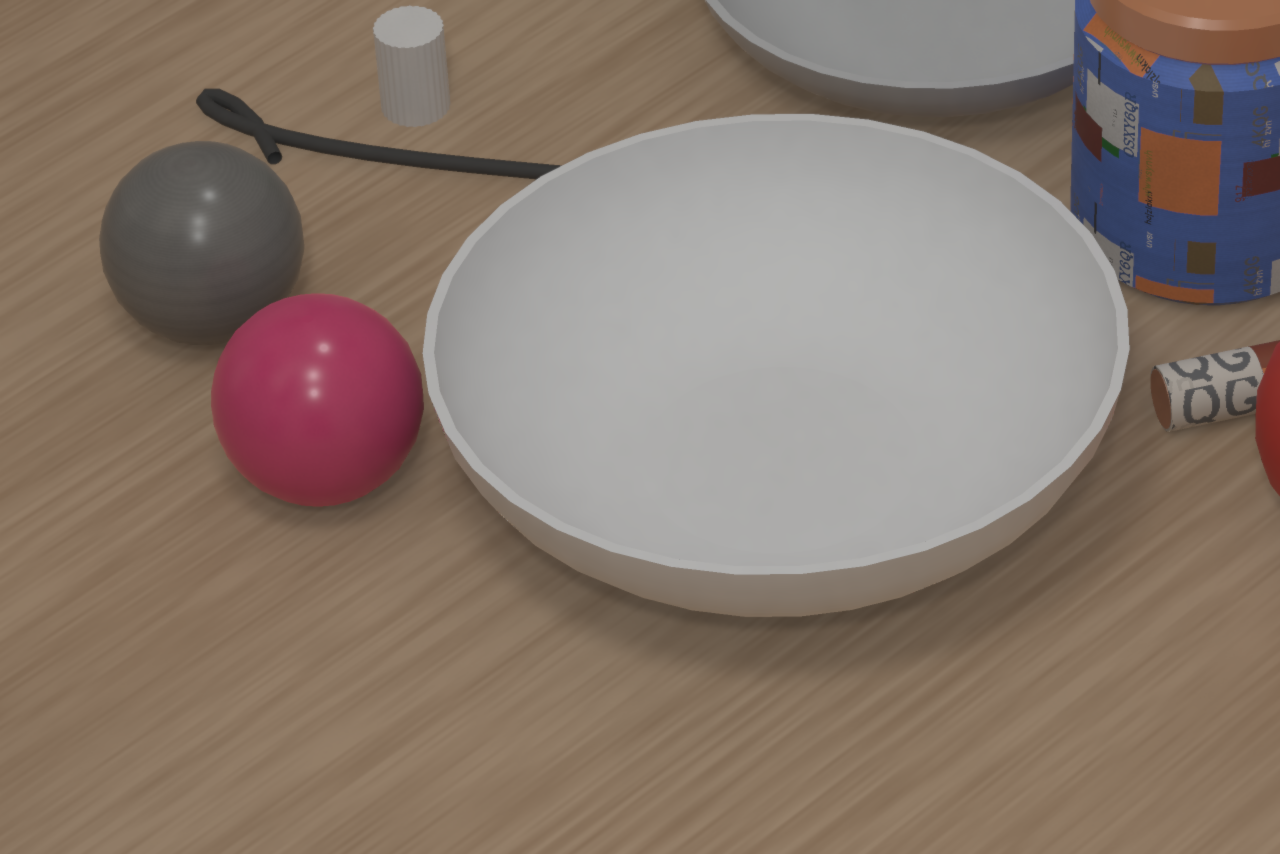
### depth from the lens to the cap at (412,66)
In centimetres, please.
135 cm

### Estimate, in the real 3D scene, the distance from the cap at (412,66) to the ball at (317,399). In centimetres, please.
18 cm

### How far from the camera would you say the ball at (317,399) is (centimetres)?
120 cm

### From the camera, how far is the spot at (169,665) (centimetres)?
120 cm

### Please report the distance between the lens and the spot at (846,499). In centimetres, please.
123 cm

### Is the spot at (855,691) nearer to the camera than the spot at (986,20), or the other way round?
the spot at (855,691)

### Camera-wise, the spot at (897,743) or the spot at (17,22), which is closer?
the spot at (897,743)

